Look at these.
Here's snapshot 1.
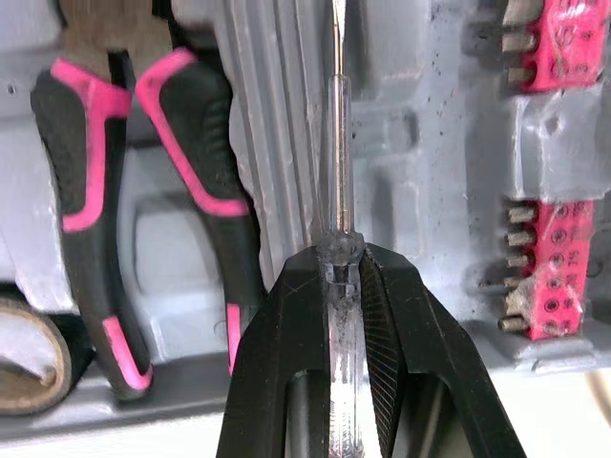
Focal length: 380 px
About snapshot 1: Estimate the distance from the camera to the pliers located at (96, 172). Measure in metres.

The z-distance from the camera to the pliers located at (96, 172) is 0.098m.

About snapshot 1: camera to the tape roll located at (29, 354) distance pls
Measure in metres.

By my estimate, the tape roll located at (29, 354) is 0.119m from the camera.

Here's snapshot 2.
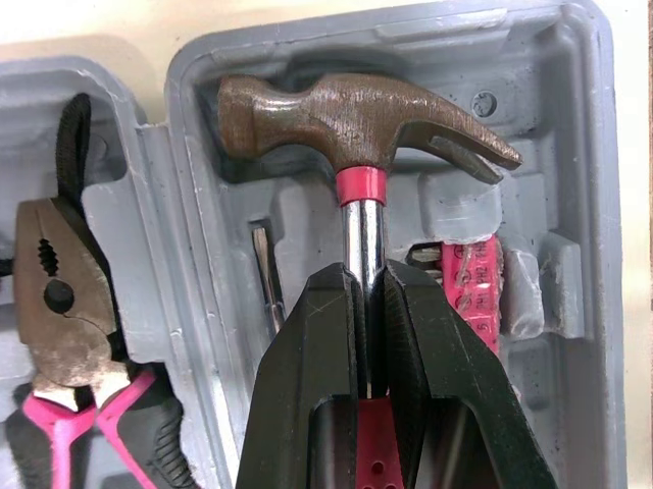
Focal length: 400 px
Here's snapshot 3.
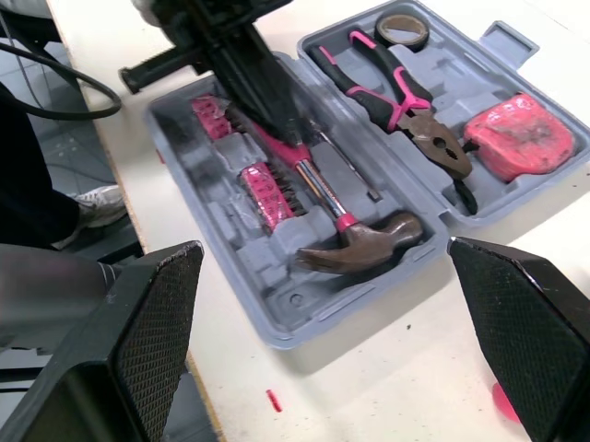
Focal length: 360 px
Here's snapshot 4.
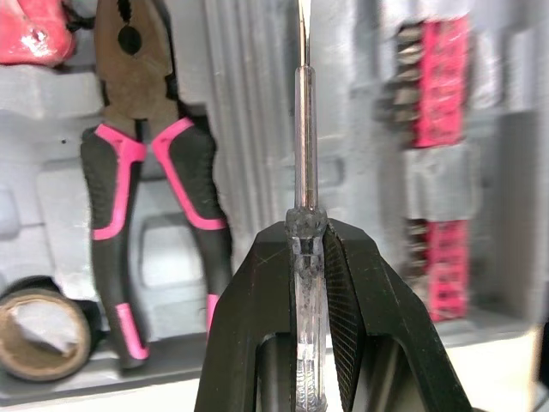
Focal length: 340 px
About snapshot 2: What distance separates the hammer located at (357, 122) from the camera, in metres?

The photo places the hammer located at (357, 122) at a depth of 0.099m.

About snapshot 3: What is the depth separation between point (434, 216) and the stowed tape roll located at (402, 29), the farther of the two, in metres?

The range offset of the stowed tape roll located at (402, 29) beyond point (434, 216) is 0.090m.

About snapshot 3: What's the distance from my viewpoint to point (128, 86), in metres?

The depth of point (128, 86) is 0.201m.

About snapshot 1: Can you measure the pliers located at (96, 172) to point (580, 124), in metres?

Straight-line distance, the pliers located at (96, 172) to point (580, 124): 0.132m.

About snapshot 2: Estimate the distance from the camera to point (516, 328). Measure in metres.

Looking through the camera, point (516, 328) is about 0.123m away.

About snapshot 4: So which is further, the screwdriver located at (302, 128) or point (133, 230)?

Of the screwdriver located at (302, 128) and point (133, 230), the one with the larger depth is point (133, 230).

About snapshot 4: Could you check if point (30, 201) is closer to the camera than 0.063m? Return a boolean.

False

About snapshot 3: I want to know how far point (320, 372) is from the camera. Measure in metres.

Point (320, 372) is at a depth of 0.190m.

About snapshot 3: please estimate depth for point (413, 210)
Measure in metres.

Point (413, 210) is at a depth of 0.214m.

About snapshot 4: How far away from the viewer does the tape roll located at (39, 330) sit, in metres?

From where the picture was taken, the tape roll located at (39, 330) is about 0.141m away.

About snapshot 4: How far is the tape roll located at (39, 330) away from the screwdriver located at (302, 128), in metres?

Going straight from the tape roll located at (39, 330) to the screwdriver located at (302, 128) covers 0.139m.

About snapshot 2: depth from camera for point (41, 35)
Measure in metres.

Measured from the camera, point (41, 35) is 0.110m away.

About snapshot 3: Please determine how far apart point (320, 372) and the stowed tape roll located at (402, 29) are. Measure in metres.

The distance from point (320, 372) to the stowed tape roll located at (402, 29) is 0.275m.

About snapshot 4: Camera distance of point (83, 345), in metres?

By my estimate, point (83, 345) is 0.140m from the camera.

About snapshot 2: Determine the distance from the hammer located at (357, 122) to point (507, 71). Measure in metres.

The actual distance between the hammer located at (357, 122) and point (507, 71) is close to 0.053m.

